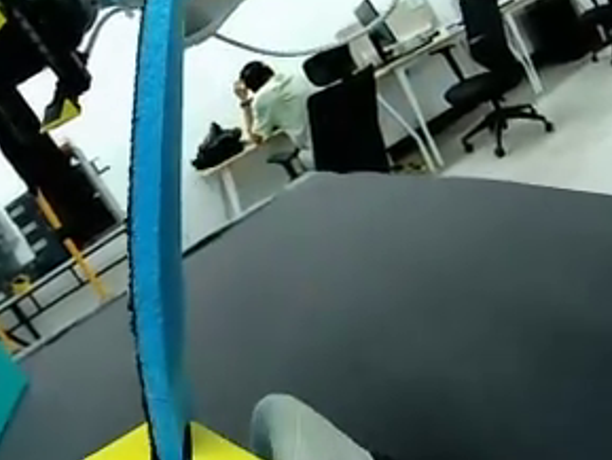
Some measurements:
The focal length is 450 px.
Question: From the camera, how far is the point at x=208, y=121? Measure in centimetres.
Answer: ~299.0 cm

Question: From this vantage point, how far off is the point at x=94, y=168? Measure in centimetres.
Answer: ~274.5 cm

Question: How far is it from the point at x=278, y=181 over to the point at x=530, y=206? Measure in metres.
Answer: ~2.662 m

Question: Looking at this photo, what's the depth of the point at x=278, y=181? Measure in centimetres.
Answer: ~300.8 cm

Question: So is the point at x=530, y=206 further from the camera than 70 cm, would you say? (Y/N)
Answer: N

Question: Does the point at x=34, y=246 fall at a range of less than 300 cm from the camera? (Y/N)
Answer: Y

